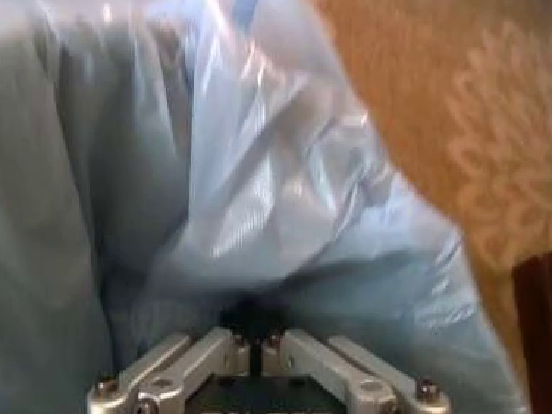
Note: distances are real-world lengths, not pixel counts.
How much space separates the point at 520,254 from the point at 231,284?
1.642ft

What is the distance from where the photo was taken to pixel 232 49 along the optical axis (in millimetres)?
136

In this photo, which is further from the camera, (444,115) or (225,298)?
(444,115)

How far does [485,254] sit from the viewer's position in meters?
0.54

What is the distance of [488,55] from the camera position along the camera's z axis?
660 mm

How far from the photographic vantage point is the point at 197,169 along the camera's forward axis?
0.467 feet

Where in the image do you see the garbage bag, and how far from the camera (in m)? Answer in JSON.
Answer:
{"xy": [44, 173], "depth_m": 0.128}

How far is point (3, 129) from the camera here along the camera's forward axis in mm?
117

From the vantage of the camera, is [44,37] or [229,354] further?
[229,354]

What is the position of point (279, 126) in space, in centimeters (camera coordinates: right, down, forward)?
(0.1, -1.8, 14.1)

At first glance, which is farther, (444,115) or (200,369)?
(444,115)

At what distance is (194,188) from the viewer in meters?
0.14

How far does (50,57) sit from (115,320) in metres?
0.07

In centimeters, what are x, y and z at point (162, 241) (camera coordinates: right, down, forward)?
(-3.7, 0.8, 15.5)

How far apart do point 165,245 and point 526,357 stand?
47.0 cm

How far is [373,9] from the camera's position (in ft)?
1.96

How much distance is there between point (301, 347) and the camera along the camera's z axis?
142 millimetres

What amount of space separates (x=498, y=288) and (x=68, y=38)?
0.51 metres
